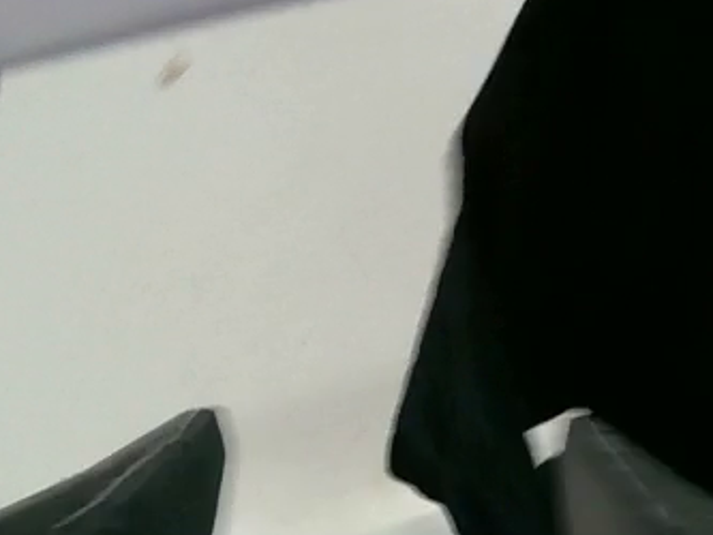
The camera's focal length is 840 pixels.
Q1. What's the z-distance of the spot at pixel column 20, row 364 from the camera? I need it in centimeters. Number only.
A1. 61.7

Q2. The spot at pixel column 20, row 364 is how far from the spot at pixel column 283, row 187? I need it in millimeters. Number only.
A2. 239

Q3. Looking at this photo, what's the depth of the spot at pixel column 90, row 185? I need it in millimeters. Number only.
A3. 721

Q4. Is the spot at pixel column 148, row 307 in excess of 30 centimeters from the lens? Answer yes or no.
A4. Yes.

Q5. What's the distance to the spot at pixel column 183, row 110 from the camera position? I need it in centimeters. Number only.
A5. 76.4

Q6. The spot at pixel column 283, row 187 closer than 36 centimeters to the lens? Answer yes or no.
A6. No.

